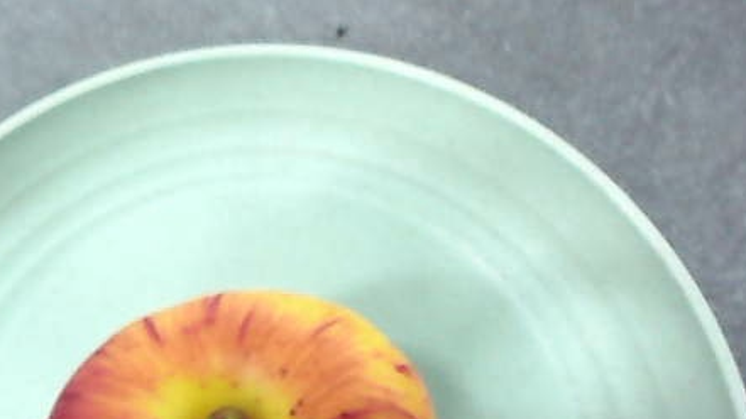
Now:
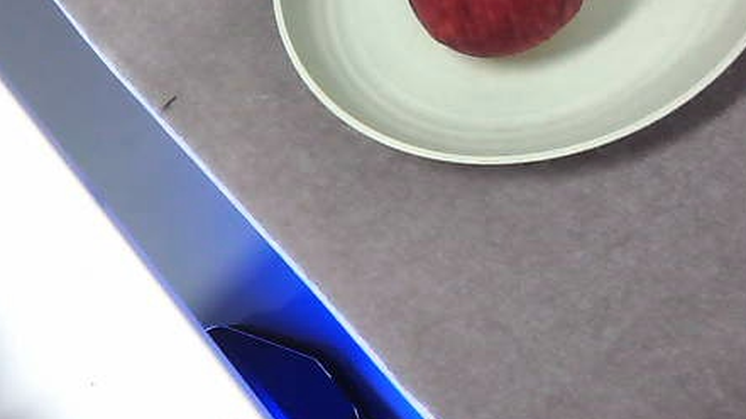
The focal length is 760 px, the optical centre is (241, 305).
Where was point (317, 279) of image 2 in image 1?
out of view
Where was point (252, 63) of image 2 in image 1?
out of view
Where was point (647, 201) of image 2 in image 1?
out of view
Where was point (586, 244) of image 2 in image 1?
out of view
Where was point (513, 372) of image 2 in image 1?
out of view
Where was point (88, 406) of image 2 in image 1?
out of view
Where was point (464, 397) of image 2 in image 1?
out of view
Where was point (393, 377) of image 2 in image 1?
out of view
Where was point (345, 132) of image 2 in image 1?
out of view
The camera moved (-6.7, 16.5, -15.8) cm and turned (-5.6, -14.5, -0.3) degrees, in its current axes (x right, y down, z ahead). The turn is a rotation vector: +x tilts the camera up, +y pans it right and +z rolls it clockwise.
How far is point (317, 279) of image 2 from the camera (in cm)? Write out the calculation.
Match in image 1: out of view, so can't triangulate
Estimated depth ≈ 32.7 cm
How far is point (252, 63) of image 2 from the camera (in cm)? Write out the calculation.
Match in image 1: out of view, so can't triangulate
Estimated depth ≈ 36.1 cm
